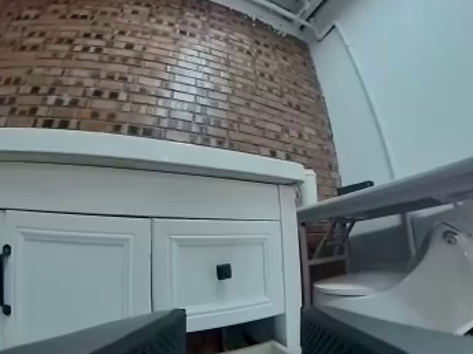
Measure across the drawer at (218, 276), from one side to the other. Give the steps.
Real span ≈ 21.2 cm
Edge pixels: (218, 221), (218, 325)
Span in the image = 325 - 221 = 104 px
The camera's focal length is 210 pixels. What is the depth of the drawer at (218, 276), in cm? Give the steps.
Depth = focal length × real span / span in the image = 210 × 21.2 / 104 = 42.8 cm
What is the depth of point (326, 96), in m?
1.341
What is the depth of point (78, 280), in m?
0.297
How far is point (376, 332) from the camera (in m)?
0.054
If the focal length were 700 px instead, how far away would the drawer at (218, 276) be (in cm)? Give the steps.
Depth = focal length × real span / span in the image = 700 × 21.2 / 104 = 142.7 cm
